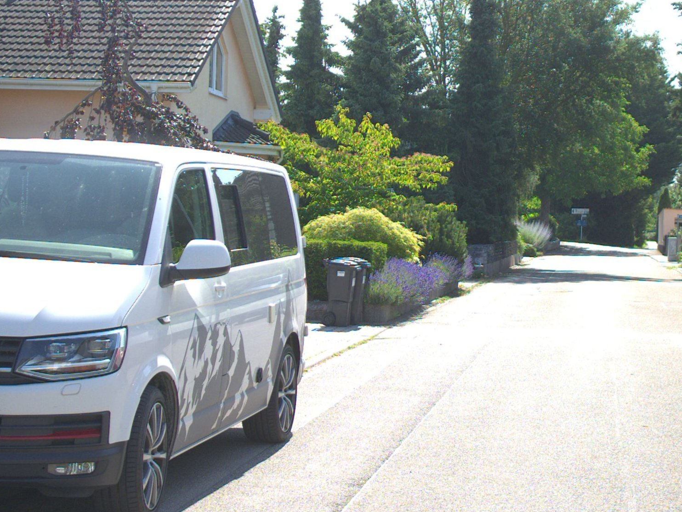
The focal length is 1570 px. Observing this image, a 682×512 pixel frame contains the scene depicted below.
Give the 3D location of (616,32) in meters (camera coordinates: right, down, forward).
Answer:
(8.94, -7.21, 51.01)

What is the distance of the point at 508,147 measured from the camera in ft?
157

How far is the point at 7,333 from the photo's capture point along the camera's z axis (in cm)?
700

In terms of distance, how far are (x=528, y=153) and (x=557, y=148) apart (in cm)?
119

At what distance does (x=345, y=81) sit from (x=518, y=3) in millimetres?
7654

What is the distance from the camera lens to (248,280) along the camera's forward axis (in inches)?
363

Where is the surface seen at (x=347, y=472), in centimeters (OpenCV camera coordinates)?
(4, 125, 919)

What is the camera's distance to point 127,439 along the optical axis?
23.9ft

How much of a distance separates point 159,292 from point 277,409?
2849mm

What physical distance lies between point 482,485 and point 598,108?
45.7 metres

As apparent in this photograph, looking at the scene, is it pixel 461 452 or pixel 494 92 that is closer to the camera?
pixel 461 452

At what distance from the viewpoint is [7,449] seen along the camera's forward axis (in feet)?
23.0

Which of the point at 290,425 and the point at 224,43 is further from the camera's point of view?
the point at 224,43

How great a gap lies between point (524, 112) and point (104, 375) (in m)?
43.3

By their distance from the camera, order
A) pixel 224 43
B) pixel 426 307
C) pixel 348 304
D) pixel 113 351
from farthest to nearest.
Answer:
pixel 224 43, pixel 426 307, pixel 348 304, pixel 113 351

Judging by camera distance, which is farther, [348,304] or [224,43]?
[224,43]

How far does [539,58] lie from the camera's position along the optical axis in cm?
5040

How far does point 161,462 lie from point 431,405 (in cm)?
521

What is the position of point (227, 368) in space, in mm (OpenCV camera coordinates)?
(-637, 623, 8822)

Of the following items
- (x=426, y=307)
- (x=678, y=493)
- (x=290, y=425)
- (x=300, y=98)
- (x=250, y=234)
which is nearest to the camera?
(x=678, y=493)

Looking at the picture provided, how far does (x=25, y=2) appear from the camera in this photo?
111ft

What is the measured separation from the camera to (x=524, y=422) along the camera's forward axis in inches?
456

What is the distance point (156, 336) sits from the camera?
7.57 meters
